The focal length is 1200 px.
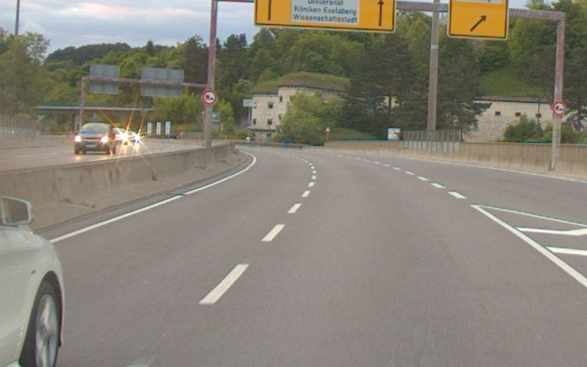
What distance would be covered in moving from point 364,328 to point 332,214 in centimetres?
1238

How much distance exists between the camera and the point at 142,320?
9.95m

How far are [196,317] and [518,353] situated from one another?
298cm

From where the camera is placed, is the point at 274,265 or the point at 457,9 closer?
the point at 274,265

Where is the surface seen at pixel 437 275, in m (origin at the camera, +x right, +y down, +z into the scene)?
(1.55, 0.96, 12.88)

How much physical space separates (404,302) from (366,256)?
155 inches

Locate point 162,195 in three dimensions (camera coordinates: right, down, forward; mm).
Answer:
(-2881, 249, 27165)

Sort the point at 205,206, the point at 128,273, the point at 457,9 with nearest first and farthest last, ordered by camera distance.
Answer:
the point at 128,273, the point at 205,206, the point at 457,9

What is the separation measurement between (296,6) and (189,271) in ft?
120

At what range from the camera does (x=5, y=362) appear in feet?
21.4

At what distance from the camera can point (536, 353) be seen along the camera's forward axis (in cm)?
846

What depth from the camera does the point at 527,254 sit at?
1498 cm

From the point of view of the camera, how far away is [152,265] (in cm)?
1401

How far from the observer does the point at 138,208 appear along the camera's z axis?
23.0 m

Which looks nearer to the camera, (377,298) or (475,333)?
(475,333)

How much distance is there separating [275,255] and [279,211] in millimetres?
8021

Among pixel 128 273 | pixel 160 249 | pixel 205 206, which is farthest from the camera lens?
pixel 205 206

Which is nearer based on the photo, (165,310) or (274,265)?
(165,310)

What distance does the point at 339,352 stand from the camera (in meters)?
8.51

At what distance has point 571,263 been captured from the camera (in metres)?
14.1

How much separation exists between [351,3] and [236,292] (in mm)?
38224

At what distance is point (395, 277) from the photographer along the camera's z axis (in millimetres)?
12837

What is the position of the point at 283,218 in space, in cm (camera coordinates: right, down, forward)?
(-16, 58, 2090)
